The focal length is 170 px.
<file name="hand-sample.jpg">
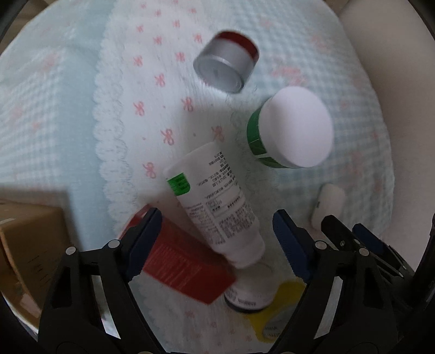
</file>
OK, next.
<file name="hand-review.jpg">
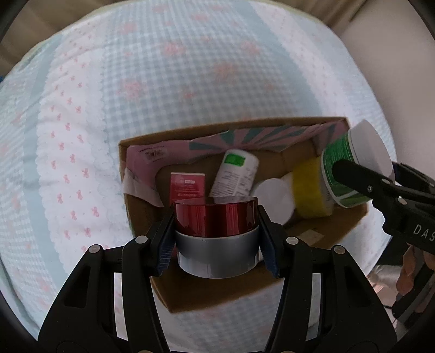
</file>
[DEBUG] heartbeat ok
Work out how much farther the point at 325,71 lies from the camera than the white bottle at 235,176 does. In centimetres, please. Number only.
14.4

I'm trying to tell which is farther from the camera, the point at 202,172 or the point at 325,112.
point at 325,112

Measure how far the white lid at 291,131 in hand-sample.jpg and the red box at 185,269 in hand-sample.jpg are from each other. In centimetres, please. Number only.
13.9

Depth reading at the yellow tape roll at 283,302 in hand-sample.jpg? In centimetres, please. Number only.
15.8

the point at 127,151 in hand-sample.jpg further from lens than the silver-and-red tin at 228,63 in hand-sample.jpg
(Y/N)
Y.

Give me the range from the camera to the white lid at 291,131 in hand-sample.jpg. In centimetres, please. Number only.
11.5

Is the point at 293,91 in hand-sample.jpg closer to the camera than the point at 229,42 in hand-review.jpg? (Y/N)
Y.

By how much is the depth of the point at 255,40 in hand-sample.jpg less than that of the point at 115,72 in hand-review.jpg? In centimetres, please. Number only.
4.7

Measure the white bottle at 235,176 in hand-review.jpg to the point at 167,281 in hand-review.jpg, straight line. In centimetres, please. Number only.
14.1

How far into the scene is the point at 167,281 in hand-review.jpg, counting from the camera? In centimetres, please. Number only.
13.5

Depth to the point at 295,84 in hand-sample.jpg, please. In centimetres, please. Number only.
18.0

